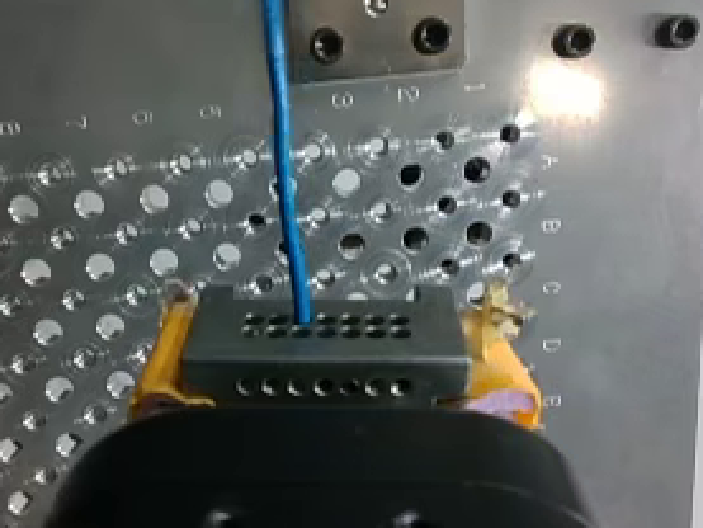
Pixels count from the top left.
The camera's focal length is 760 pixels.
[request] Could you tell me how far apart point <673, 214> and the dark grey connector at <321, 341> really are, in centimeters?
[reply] Looks like 19 centimeters.
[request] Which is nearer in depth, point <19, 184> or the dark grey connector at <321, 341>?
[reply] That's the dark grey connector at <321, 341>.
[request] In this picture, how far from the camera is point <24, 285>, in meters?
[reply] It's 0.24 meters away.
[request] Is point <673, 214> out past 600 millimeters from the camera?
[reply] No
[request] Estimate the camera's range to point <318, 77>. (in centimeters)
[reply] Looks like 23 centimeters.
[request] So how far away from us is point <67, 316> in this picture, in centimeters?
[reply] 25 centimeters or so.
